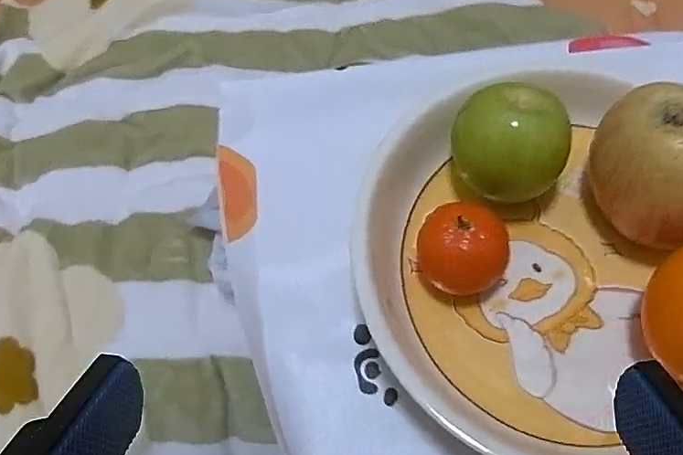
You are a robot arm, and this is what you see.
On a centred gripper, which side is a bumper pad against the green apple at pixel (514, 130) least needed, left or right?
left
Which vertical rule-of-thirds line is the green apple nearer to: left or right?
right
From which side should air be blown at the red tomato at pixel (464, 238) to move it toward the photo's middle, right or left?
right
